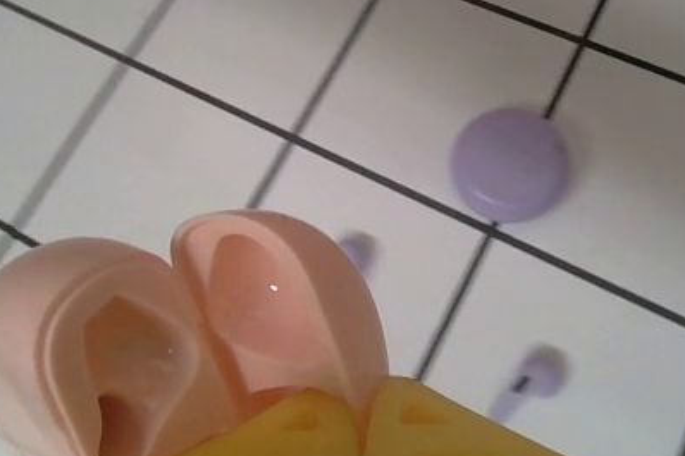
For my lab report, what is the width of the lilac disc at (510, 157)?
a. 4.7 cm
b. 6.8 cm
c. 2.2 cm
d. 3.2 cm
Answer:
a
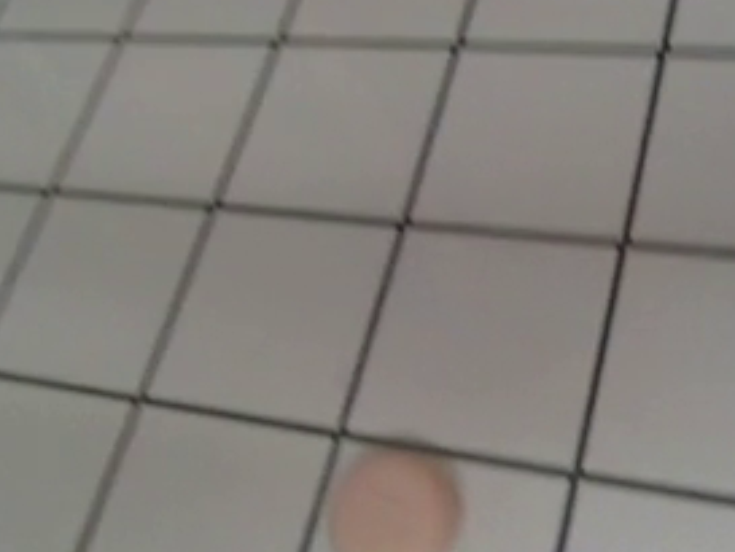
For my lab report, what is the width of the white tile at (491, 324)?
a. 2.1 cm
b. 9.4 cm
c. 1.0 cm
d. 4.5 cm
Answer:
b
